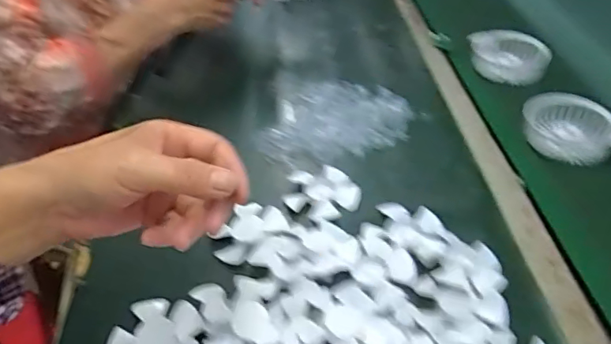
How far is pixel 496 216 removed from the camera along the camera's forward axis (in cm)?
49.1

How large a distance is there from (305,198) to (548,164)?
0.271 m

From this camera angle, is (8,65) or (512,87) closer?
(8,65)

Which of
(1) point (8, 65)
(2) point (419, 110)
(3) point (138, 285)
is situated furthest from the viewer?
(2) point (419, 110)

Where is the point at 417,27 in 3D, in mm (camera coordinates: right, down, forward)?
(171, -220, 799)

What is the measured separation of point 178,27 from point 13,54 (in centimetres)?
19.2

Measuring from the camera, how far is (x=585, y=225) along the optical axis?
57.0cm

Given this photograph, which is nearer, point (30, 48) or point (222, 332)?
point (222, 332)

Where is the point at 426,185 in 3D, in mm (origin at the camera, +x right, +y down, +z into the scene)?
(122, 13, 530)

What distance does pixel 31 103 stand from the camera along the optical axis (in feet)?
1.874

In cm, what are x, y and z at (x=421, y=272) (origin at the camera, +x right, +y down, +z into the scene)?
(10.0, 8.6, 45.1)

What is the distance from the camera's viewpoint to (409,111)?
0.631m

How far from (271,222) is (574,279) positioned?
27.0 cm

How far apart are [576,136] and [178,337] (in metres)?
0.462

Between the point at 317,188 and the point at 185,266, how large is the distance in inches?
5.91

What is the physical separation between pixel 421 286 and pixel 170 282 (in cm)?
21.4

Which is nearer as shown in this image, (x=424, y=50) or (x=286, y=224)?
(x=286, y=224)

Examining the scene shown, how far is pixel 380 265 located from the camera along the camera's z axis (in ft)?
1.492

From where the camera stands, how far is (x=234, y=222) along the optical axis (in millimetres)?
498

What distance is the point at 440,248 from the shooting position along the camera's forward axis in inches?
18.08

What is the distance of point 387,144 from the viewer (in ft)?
1.927

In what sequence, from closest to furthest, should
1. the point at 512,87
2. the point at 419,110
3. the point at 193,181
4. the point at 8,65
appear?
1. the point at 193,181
2. the point at 8,65
3. the point at 419,110
4. the point at 512,87

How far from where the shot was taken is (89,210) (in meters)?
0.311
